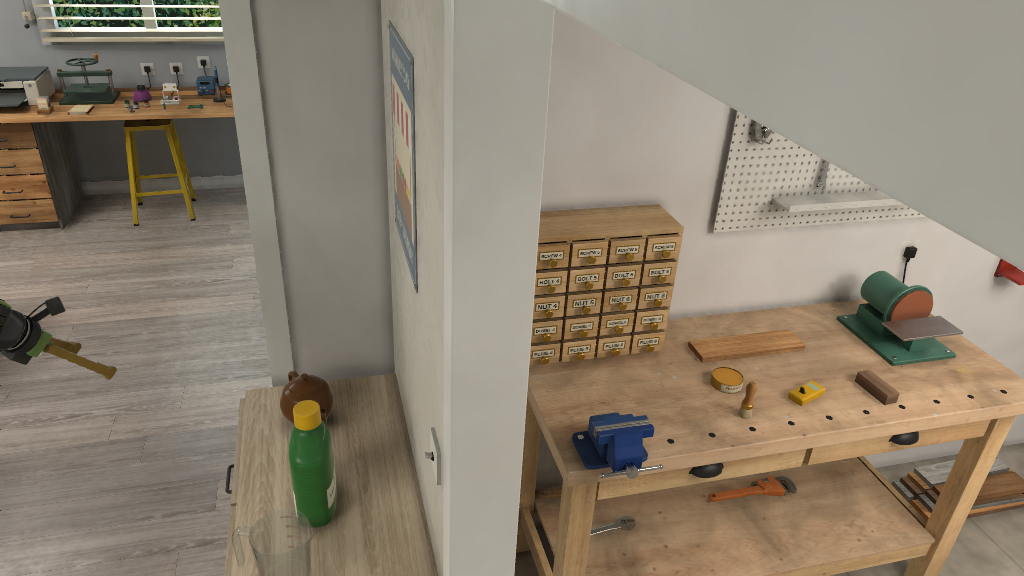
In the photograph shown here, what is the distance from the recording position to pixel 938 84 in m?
0.209

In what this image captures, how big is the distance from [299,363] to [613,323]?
3.065 feet

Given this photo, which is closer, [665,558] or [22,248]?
[665,558]

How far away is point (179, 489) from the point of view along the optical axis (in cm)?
287.0

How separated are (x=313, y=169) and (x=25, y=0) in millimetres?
3993

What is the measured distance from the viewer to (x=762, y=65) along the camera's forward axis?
0.946 ft

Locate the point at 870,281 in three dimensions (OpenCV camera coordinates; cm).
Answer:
(118.2, -2.1, 243.2)

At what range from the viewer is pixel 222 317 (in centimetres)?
395.5

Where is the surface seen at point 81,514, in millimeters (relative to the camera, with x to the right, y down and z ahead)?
(-1599, 841, 2739)

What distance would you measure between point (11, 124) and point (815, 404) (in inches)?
183.26

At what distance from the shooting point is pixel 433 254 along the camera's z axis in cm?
127.1

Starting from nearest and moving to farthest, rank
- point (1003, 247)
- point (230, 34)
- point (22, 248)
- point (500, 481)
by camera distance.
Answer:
point (1003, 247), point (500, 481), point (230, 34), point (22, 248)

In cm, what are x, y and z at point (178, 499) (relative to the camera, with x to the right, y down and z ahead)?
(-127.7, 81.0, 282.5)

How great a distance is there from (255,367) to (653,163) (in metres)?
2.311

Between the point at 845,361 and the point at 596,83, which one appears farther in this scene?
the point at 845,361

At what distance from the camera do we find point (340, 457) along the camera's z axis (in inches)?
74.71

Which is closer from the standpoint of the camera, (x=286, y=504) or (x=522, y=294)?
(x=522, y=294)

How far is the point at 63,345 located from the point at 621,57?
1480 millimetres

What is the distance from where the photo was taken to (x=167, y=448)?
3.064m

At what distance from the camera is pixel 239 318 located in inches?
155.67

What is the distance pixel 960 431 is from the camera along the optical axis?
2.229 meters

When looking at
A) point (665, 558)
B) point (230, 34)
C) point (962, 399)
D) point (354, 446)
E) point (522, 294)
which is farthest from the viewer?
point (665, 558)

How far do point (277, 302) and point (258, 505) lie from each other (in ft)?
1.865
